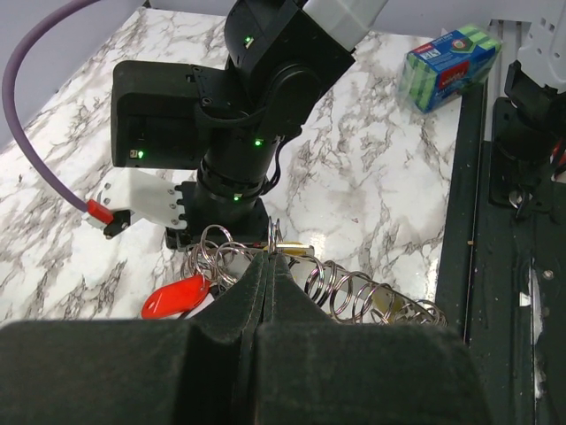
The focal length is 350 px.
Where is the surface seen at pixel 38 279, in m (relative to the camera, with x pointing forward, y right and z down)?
(0.445, -0.321, 0.081)

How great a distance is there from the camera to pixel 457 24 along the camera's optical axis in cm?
64.4

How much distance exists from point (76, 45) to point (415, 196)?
27.27 inches

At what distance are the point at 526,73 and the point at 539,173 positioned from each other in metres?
0.144

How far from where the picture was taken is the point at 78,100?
62.8 centimetres

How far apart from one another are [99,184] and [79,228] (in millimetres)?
76

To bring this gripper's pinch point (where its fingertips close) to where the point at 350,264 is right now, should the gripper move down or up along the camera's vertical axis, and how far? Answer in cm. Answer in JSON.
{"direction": "down", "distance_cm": 3.8}

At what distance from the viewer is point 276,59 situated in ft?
0.681

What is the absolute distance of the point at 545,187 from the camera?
43.6 centimetres

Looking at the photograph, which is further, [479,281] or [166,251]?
[166,251]

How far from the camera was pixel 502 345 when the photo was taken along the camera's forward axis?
1.168 feet

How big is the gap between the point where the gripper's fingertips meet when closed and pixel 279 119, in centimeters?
11.8

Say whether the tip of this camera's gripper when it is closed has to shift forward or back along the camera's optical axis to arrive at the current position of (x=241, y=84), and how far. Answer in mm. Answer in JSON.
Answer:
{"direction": "forward", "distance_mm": 89}

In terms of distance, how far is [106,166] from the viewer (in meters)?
0.537

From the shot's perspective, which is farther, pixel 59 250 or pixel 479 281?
pixel 59 250

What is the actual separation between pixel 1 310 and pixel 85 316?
11.4cm

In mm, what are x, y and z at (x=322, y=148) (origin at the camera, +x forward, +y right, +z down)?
(515, 55, -101)

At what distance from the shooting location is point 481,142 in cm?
49.5

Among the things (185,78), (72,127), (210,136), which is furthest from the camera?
(72,127)

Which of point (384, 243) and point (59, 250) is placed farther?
point (59, 250)

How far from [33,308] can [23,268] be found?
65 mm

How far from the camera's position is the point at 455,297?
15.28 inches

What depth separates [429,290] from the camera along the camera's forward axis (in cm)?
39.2

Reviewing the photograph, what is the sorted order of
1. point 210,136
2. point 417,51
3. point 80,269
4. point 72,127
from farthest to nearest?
point 72,127
point 417,51
point 80,269
point 210,136

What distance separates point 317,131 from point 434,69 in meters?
0.181

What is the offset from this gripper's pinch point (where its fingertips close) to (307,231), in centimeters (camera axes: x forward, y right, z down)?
(29.6, 3.4, 0.0)

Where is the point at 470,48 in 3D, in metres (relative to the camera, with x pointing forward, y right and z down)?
(0.492, 0.265, -0.242)
